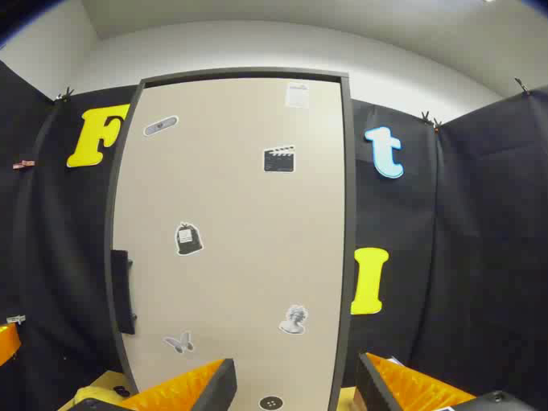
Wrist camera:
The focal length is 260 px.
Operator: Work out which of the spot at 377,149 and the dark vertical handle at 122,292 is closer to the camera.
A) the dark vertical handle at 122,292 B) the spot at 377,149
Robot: A) the dark vertical handle at 122,292
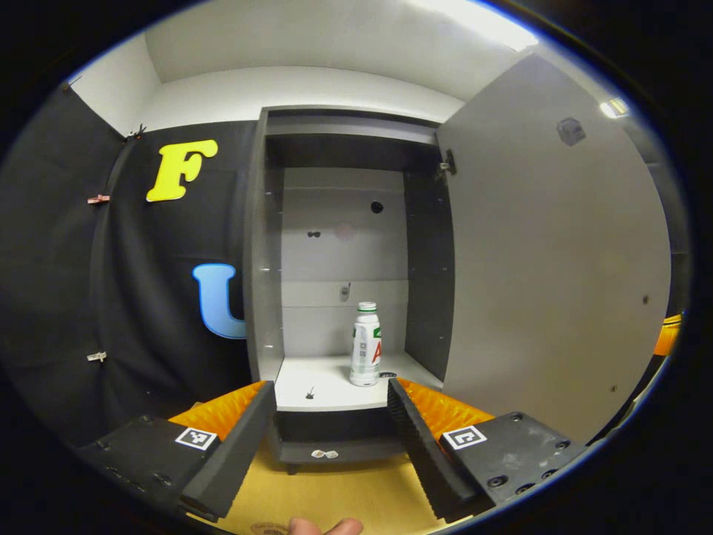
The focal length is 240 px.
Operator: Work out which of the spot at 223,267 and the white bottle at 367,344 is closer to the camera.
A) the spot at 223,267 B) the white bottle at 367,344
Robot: B) the white bottle at 367,344
